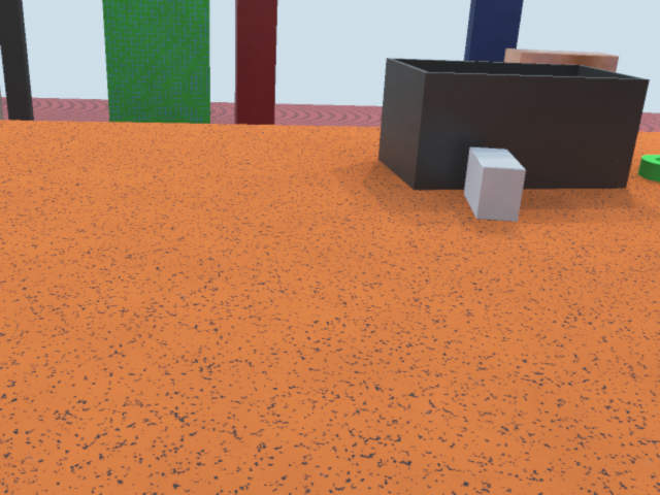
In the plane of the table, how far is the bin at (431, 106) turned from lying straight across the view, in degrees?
About 12 deg
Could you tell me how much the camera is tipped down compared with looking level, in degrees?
About 21 deg
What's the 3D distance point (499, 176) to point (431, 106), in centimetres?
About 11 cm
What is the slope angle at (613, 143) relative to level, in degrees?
About 90 deg
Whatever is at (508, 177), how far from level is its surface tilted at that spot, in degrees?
About 90 deg
